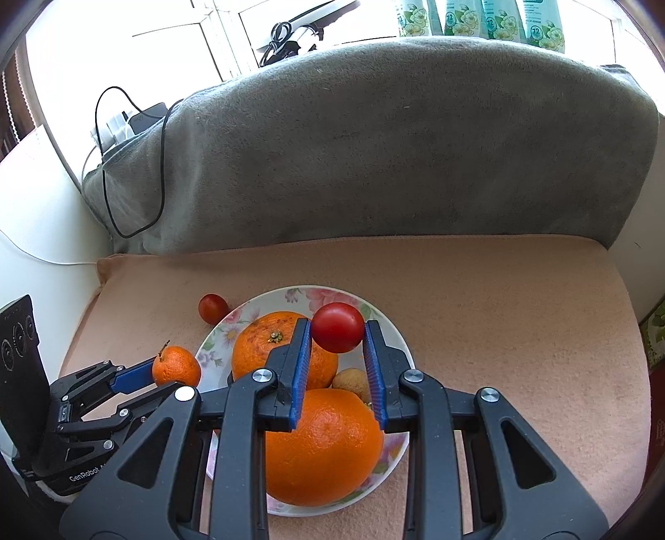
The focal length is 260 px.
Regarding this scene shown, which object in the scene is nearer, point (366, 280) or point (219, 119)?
point (219, 119)

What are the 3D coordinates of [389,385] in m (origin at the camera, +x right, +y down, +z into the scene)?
(0.018, 0.040, 0.075)

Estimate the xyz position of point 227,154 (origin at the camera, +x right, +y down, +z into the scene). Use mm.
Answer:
(-90, -91, 187)

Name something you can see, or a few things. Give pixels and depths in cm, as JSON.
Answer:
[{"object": "loose tomato", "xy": [212, 308], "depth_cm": 23.1}, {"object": "stemmed mandarin", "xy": [177, 367], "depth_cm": 13.3}, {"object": "clamped tomato", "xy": [338, 327], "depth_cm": 10.9}]

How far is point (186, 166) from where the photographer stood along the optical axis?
0.703 ft

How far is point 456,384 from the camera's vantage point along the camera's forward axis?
0.496 feet

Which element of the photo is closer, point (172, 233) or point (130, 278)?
point (172, 233)

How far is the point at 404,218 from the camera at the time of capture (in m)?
0.22

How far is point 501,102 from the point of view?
120 mm

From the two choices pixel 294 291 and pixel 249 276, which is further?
pixel 249 276

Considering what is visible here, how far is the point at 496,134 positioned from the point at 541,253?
125 mm

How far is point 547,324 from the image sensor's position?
150 mm

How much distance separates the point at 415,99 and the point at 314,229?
154 millimetres

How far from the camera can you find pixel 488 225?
0.21 m

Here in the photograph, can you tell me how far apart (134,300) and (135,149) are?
9.27 inches

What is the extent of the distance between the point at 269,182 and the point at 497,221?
0.21 metres

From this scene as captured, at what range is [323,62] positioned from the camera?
134 mm

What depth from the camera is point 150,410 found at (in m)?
0.10
